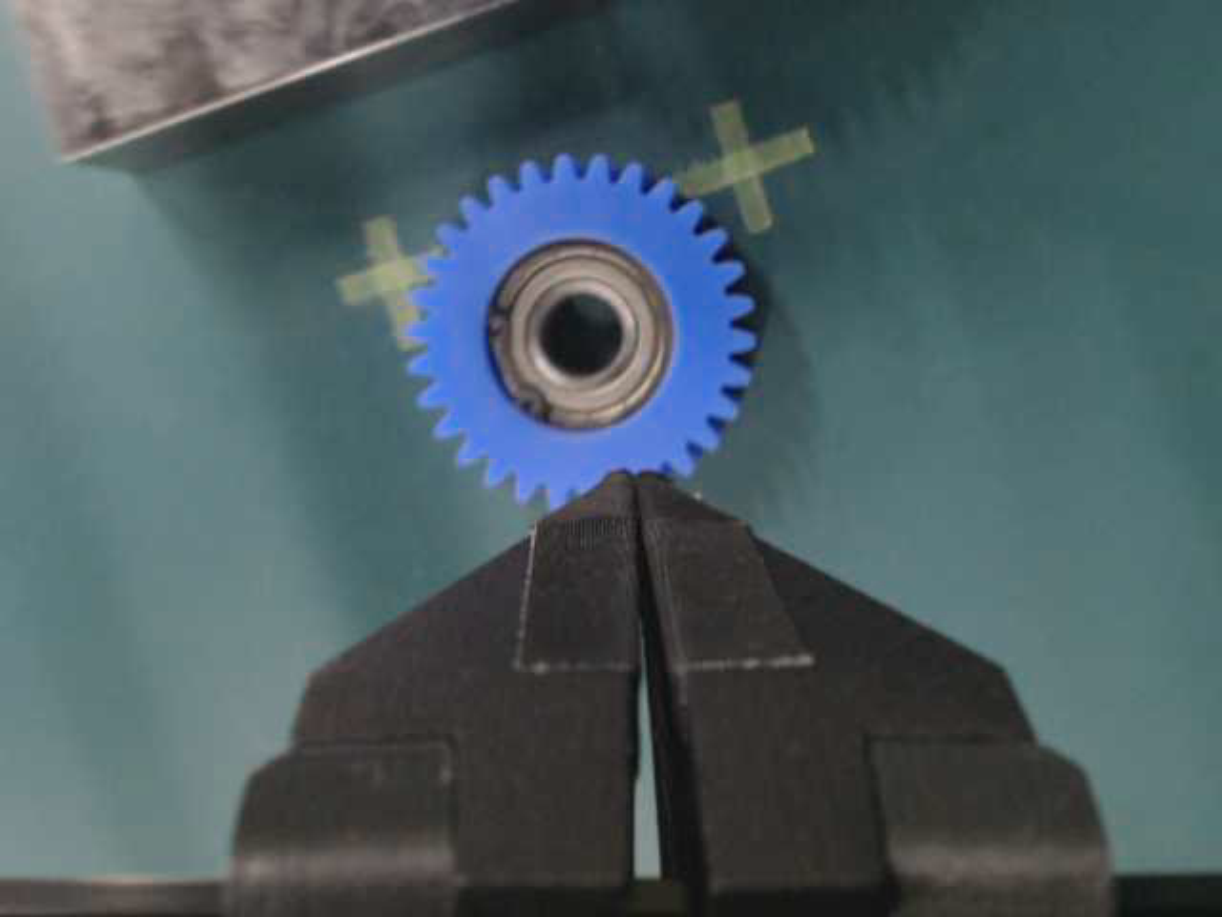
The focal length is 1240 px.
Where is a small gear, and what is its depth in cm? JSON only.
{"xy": [583, 331], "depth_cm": 22.9}
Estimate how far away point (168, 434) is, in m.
0.249
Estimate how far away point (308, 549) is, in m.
0.248
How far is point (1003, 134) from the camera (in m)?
0.219
